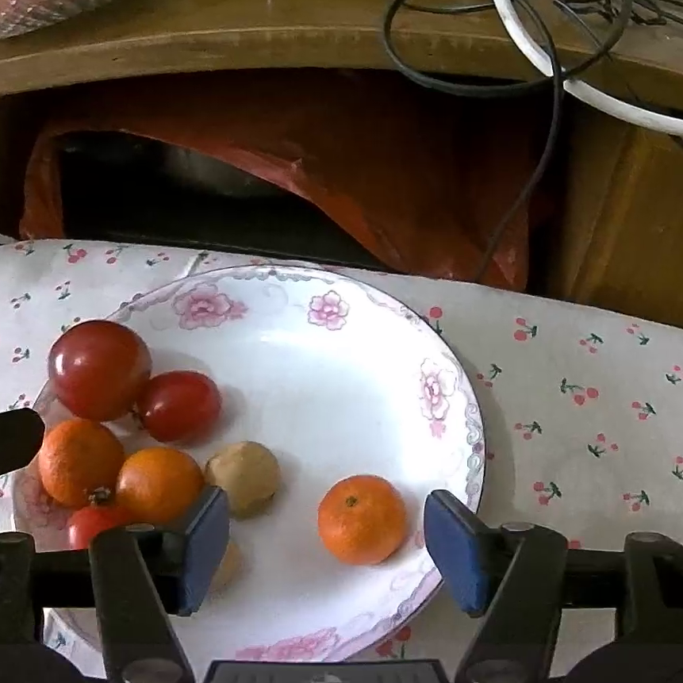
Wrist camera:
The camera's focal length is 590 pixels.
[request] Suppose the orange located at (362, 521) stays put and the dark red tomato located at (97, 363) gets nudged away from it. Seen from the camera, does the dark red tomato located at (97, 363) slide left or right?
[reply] left
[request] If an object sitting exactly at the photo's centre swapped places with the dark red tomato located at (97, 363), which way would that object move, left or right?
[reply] left
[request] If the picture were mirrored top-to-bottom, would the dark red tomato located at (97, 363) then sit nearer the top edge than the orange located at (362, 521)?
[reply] no
